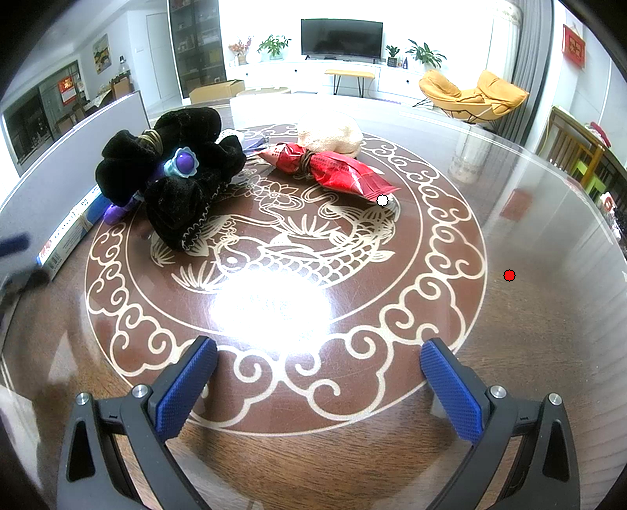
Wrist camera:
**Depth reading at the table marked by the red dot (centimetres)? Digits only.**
13.6

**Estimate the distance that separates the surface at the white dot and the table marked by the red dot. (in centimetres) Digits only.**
11.5

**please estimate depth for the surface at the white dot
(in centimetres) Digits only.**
17.8

